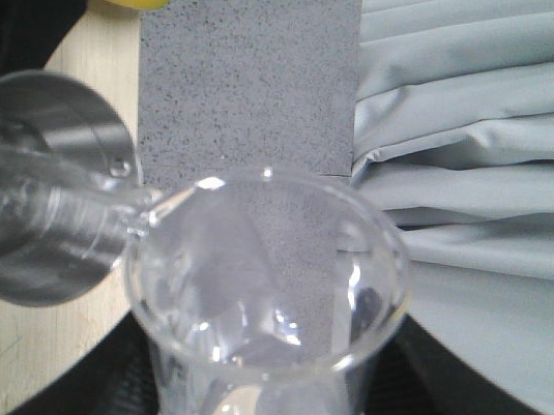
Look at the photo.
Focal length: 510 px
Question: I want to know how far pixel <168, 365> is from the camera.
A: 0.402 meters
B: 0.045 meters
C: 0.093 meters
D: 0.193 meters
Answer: C

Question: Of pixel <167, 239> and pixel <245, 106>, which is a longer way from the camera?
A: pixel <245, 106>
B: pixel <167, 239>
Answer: A

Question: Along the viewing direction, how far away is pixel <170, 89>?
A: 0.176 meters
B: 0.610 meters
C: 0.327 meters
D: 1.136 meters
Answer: C

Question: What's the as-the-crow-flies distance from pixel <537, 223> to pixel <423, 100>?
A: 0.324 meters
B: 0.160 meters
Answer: B

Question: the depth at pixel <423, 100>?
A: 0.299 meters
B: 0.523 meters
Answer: B

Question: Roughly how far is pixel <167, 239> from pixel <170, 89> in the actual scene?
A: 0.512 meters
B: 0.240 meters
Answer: B

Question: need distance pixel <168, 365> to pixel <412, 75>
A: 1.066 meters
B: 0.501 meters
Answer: B

